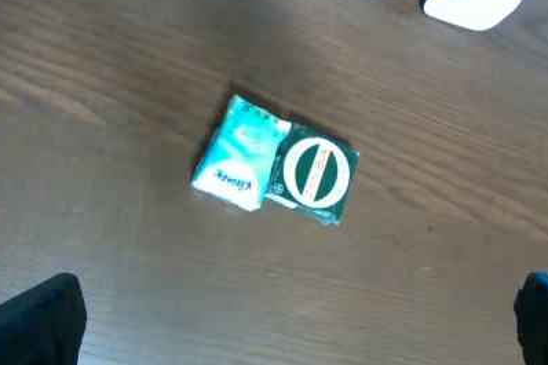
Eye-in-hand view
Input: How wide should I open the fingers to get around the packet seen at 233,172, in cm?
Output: 4.8
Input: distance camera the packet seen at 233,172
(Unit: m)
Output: 0.327
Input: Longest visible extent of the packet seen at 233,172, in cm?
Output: 7.2
